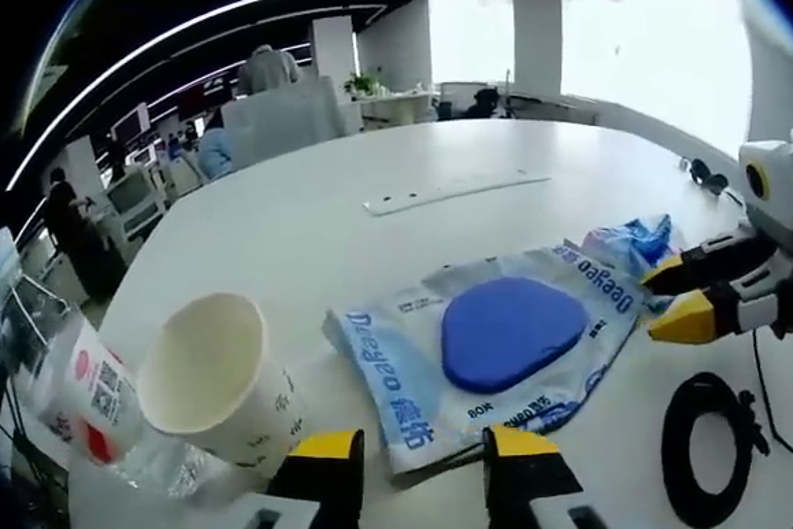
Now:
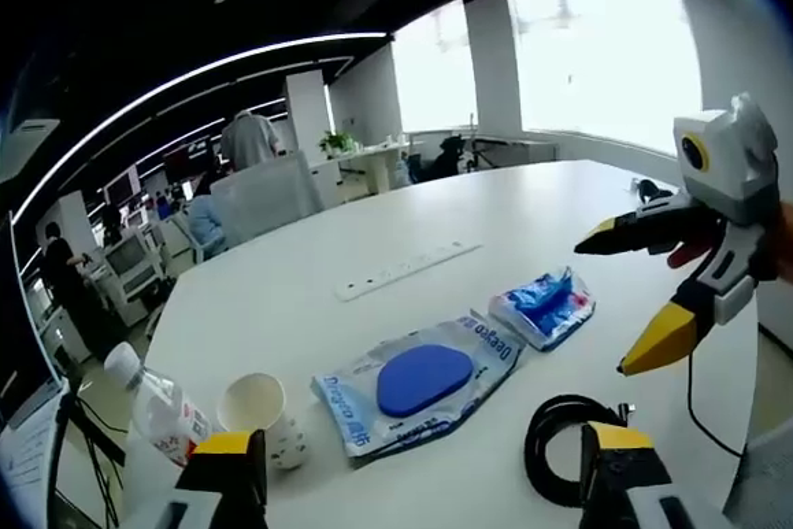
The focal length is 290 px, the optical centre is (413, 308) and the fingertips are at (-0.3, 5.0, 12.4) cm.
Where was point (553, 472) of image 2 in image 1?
[697, 483]
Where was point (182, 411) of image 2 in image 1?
[73, 367]
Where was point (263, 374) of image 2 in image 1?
[233, 296]
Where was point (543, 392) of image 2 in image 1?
[670, 365]
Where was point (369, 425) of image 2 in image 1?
[430, 407]
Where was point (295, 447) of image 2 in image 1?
[285, 447]
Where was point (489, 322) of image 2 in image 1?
[593, 260]
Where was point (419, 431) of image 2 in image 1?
[524, 420]
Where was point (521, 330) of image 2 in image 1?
[632, 278]
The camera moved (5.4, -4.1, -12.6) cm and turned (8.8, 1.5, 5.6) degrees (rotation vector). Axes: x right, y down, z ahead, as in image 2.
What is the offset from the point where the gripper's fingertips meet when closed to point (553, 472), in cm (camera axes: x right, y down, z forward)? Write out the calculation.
In image 1: (697, 483)
Lens distortion: too large to triangulate
Depth ≈ 19.5 cm
Right of the camera ≈ 11.7 cm
Down from the camera ≈ 13.7 cm
Offset = (right, down, depth) − fingertips = (11.7, 13.7, 19.5) − (-0.3, 5.0, 12.4) = (12.0, 8.7, 7.1) cm
Is that point where the fingertips would close? no
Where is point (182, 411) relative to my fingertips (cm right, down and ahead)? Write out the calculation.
In image 1: (73, 367)
Lens distortion: too large to triangulate
Depth ≈ 16.9 cm
Right of the camera ≈ -18.8 cm
Down from the camera ≈ 8.4 cm
Offset = (right, down, depth) − fingertips = (-18.8, 8.4, 16.9) − (-0.3, 5.0, 12.4) = (-18.5, 3.4, 4.5) cm
Is that point where the fingertips would close? no
